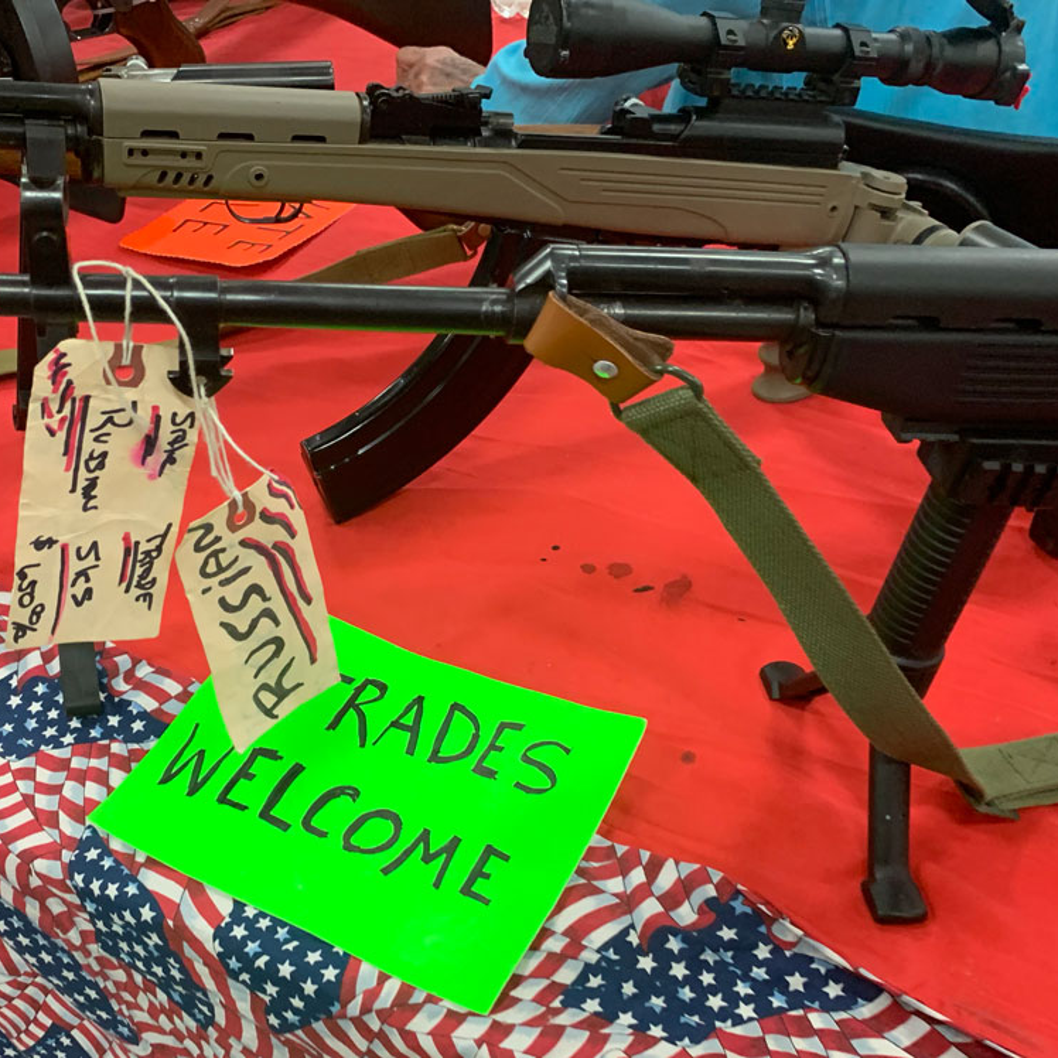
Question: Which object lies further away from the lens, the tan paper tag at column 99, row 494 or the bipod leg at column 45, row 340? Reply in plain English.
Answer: The bipod leg is the farther one.

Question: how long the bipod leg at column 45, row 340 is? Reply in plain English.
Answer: Around 30.8 cm long.

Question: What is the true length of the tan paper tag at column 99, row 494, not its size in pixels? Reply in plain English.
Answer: I'd say 12.8 cm.

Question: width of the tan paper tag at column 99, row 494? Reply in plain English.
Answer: I'd put it at 7.0 cm.

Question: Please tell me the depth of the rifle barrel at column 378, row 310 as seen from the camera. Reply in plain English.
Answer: It's about 49.3 cm away.

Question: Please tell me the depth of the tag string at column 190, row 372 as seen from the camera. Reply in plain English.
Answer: The tag string at column 190, row 372 sits about 51.0 cm away.

